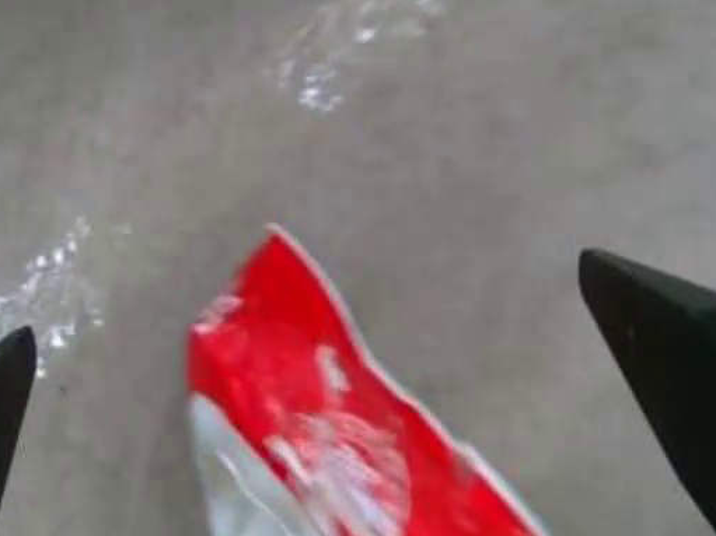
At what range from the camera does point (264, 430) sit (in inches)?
10.16

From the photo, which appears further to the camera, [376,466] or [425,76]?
[425,76]

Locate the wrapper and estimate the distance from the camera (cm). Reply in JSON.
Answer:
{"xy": [373, 493], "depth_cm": 25.3}

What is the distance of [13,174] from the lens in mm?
320

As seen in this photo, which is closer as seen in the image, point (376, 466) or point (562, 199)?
point (376, 466)

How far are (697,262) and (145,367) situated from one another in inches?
9.49

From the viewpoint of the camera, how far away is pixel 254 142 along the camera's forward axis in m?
0.332

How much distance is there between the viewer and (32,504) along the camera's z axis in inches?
10.70

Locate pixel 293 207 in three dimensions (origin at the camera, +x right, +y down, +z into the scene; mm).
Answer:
(-31, -21, 321)

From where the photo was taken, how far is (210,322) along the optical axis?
0.275m

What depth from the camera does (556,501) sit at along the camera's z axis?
28.5 cm

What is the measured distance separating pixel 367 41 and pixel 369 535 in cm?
19.0

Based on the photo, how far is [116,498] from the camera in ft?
0.901

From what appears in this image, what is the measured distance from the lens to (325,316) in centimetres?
28.5

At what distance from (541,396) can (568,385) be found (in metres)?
0.012

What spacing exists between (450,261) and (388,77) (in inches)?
3.14

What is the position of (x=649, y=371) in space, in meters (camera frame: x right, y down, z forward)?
(0.046, 0.012, 0.120)
